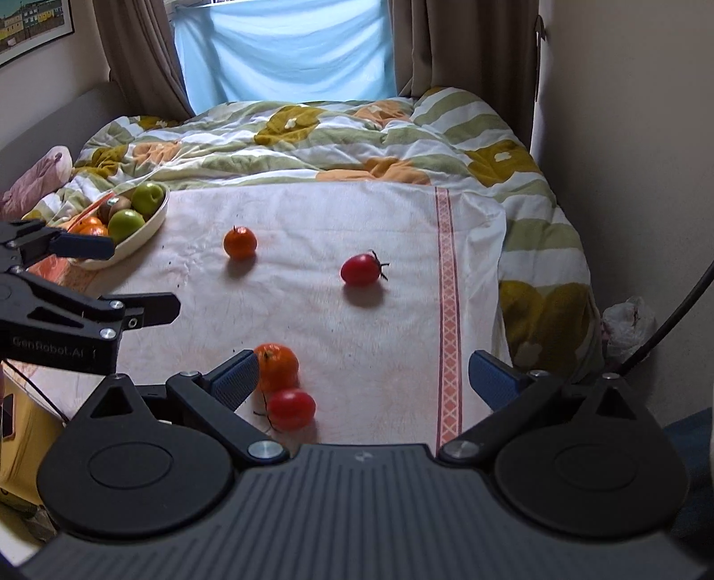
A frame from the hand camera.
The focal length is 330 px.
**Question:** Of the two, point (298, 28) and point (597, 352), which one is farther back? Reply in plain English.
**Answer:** Point (298, 28) is more distant.

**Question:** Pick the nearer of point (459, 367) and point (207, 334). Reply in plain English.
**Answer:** It looks like point (459, 367) is nearer.

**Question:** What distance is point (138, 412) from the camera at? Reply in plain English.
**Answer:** That's 0.061m.

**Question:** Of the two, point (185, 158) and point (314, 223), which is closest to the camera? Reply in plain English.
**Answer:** It looks like point (314, 223) is nearer.

